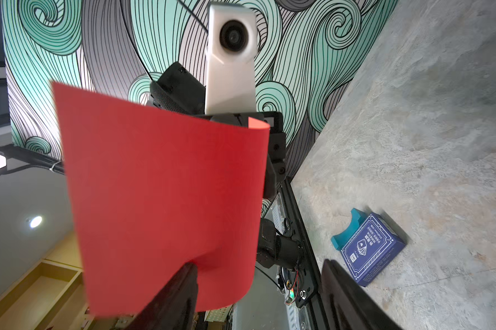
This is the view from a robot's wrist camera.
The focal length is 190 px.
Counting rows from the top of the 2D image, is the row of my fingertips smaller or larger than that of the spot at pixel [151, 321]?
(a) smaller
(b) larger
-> a
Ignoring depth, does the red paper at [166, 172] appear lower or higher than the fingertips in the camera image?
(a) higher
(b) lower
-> a
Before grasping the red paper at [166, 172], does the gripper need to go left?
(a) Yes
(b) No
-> a
